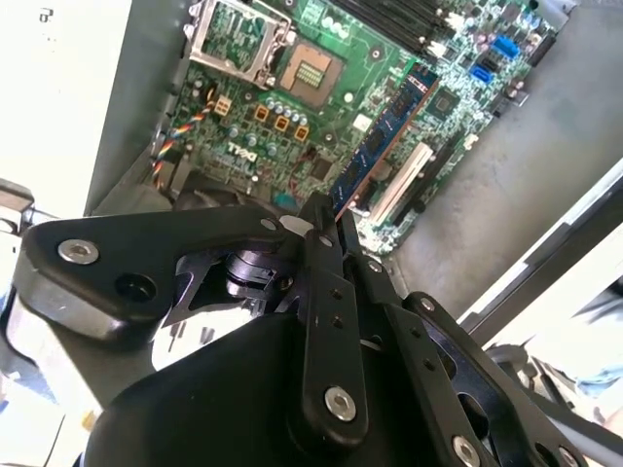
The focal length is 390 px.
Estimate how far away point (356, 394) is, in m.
0.066
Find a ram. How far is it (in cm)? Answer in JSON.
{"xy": [390, 126], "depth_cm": 14.4}
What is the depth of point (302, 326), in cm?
8.1
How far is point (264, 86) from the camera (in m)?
0.305
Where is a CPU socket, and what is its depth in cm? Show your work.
Pixel: (311, 74)
Edge pixels: (298, 98), (322, 49)
Size in pixels = sqrt((322 - 298)**2 + (98 - 49)**2) = 55 px
Real size ~ 4.1 cm
Distance = focal length * real size / size in pixels = 390 * 4.1 / 55 = 29.1 cm
